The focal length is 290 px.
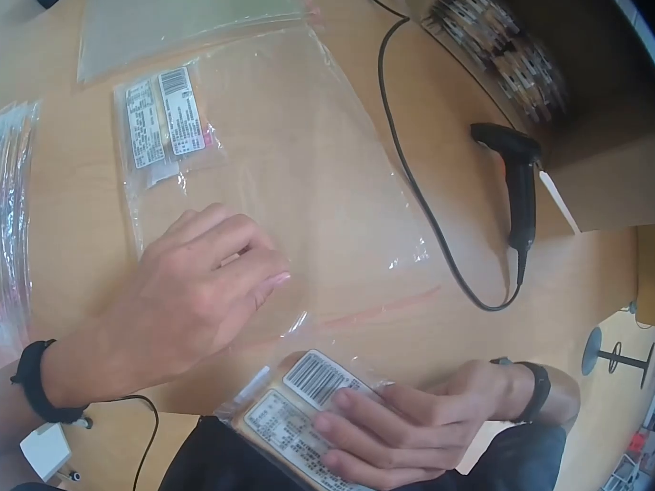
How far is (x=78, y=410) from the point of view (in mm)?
128

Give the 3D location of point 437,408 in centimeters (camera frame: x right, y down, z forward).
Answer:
(6.8, 9.0, 14.1)

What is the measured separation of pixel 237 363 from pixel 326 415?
0.137 m

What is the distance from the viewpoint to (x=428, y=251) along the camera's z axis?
0.309 m

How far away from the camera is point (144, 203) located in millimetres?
241

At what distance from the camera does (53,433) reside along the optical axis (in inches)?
25.20

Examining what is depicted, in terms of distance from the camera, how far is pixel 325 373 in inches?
7.29

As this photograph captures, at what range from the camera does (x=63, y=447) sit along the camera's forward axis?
0.655 metres

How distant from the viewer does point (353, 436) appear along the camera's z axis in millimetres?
152

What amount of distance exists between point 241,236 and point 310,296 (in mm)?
127

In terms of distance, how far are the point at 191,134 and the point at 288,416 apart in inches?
10.40

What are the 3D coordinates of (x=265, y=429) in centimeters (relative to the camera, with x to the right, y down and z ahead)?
(-3.7, 12.8, 17.1)

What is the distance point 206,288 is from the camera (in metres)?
0.138

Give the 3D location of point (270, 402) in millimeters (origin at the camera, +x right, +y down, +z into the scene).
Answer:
(-35, 108, 178)

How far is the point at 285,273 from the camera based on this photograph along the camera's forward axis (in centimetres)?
20.6
